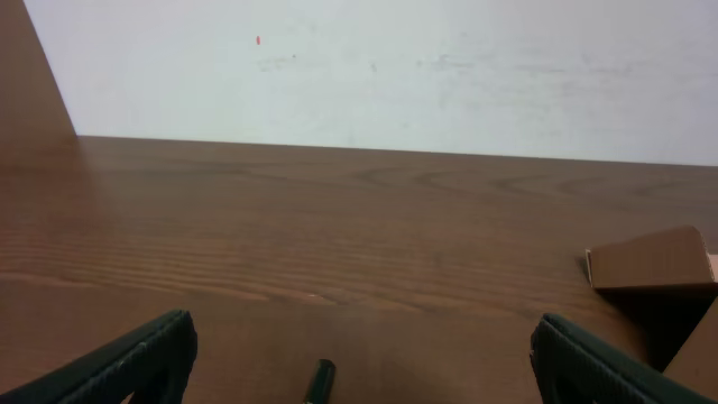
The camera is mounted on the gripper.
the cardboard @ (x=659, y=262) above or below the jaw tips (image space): Above
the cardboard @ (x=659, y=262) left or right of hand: Right
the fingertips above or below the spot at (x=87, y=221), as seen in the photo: Below
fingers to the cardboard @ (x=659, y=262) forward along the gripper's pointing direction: 0.145 m
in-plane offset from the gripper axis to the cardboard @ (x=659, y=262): Right: 0.214 m; down: 0.080 m
